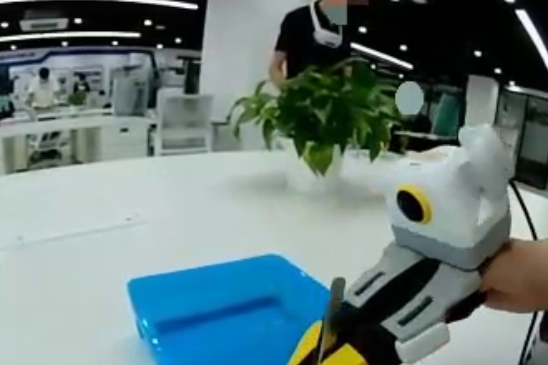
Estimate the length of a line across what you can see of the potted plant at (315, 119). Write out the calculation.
True span ≈ 26.3 cm
Endpoints: (304, 74), (332, 180)
Span in the image = √((332 - 304)² + (180 - 74)²) = 110 px
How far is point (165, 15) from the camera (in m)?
4.53
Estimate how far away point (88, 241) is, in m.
0.49
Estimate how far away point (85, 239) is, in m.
0.50
